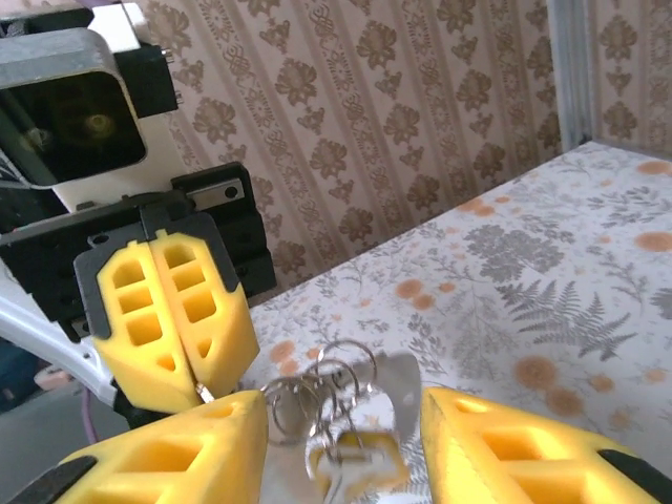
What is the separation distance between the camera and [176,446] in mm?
70

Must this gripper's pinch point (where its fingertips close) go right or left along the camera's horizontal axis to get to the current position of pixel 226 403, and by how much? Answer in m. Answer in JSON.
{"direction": "left", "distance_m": 0.024}

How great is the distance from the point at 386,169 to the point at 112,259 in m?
0.64

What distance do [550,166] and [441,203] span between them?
7.84 inches

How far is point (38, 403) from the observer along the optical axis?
71.4 cm

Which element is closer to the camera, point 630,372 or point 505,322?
point 630,372

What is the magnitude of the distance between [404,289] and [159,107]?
19.07 inches

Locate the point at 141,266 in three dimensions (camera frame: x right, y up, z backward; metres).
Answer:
(-0.072, -0.005, -0.148)

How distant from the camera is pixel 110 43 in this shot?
0.13 metres

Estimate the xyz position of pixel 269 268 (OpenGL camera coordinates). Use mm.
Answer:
(-36, -8, -210)

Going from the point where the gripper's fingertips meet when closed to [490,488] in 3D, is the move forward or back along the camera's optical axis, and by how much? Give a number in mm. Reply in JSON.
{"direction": "back", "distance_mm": 38}

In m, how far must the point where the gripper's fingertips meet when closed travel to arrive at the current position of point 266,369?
0.50

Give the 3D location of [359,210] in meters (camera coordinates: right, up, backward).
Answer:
(0.038, 0.076, -0.762)

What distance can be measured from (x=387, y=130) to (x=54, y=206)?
0.56 m

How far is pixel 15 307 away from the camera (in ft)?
1.29

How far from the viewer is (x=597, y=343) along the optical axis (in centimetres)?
40.8

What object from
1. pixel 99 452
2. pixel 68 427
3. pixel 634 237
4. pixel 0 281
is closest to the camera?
pixel 99 452

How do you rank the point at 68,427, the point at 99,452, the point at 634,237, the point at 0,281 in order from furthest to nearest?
1. the point at 68,427
2. the point at 634,237
3. the point at 0,281
4. the point at 99,452

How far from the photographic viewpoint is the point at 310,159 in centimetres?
69.7

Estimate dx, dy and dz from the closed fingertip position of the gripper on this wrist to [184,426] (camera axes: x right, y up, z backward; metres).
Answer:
(-0.029, 0.005, 0.021)

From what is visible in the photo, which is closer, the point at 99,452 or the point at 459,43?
the point at 99,452

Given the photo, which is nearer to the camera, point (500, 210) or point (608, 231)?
point (608, 231)

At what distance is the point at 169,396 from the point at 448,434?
3.66 inches

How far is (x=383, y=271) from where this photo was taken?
0.65 meters

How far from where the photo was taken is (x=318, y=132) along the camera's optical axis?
681mm

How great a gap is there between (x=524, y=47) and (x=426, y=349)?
561 millimetres

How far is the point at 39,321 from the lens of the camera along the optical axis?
1.287 feet
